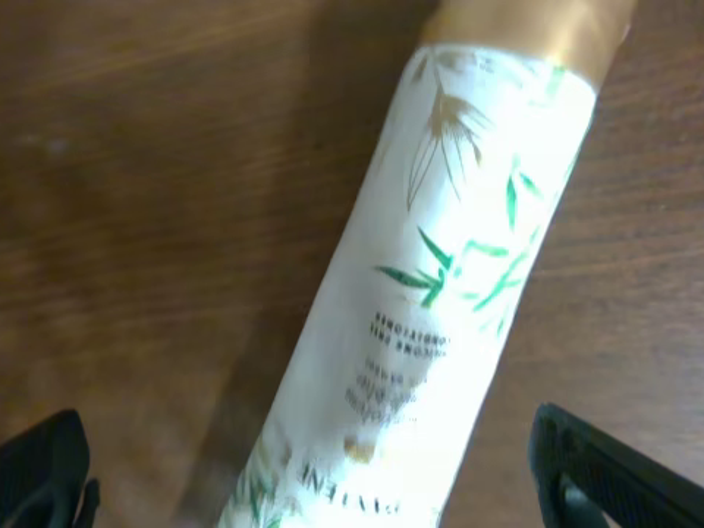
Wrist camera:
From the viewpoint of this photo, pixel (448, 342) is 12 centimetres away.
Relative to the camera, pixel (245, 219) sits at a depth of 18 centimetres.
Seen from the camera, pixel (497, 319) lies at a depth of 13 centimetres.
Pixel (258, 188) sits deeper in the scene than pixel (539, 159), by 5 centimetres.
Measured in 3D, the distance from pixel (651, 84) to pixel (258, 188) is 13 centimetres.
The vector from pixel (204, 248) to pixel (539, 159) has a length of 12 centimetres.
